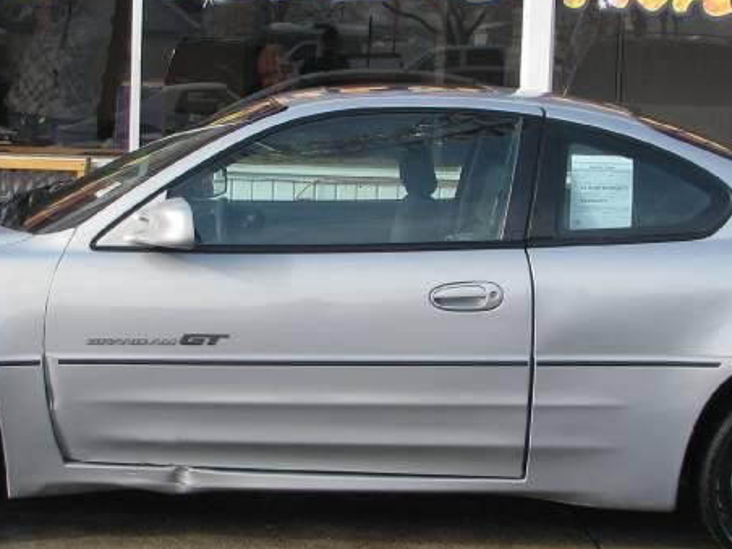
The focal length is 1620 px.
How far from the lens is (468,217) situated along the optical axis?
536 centimetres

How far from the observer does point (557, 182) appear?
5.39 metres

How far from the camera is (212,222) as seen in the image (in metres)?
5.33

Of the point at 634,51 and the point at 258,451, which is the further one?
the point at 634,51

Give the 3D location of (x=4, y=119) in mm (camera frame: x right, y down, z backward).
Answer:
(-2079, -893, -9265)

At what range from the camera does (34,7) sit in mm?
9155

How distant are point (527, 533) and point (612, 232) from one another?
116cm

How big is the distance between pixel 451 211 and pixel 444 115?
36cm

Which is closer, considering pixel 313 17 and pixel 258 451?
pixel 258 451

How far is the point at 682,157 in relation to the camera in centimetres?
546

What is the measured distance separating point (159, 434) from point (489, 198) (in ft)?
4.38

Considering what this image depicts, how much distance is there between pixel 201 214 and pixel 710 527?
6.46 ft

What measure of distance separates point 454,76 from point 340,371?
14.0ft

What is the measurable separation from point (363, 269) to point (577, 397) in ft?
2.63

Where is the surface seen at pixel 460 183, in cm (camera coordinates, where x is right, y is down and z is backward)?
(32, -30, -541)

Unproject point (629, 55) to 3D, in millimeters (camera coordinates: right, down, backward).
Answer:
(1528, -1270, -9415)

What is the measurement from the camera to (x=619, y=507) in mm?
5356

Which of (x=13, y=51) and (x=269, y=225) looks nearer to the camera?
(x=269, y=225)

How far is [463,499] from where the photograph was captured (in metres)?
6.10

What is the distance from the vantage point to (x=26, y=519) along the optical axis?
5726 mm

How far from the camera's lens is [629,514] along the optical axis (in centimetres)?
610
